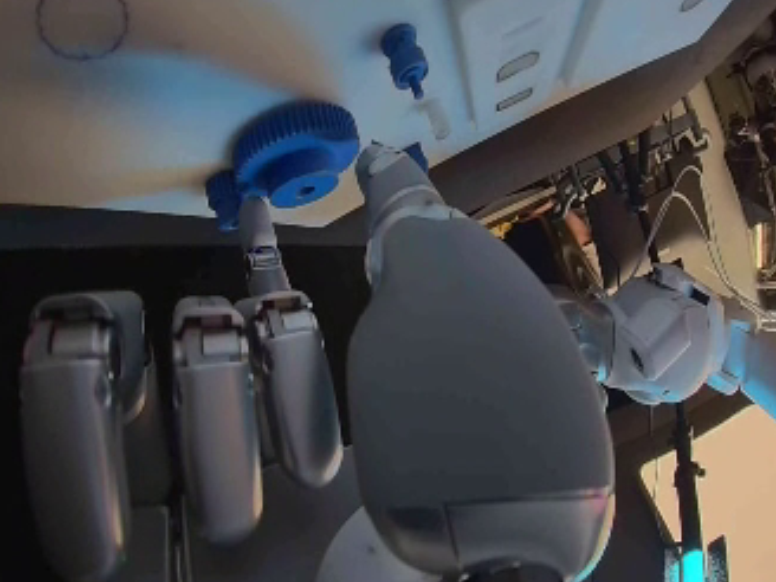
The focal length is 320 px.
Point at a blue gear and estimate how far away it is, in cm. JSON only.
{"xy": [294, 154], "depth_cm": 13.7}
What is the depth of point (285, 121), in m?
0.126
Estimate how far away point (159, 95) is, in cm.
9.1
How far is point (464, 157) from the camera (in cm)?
28.1
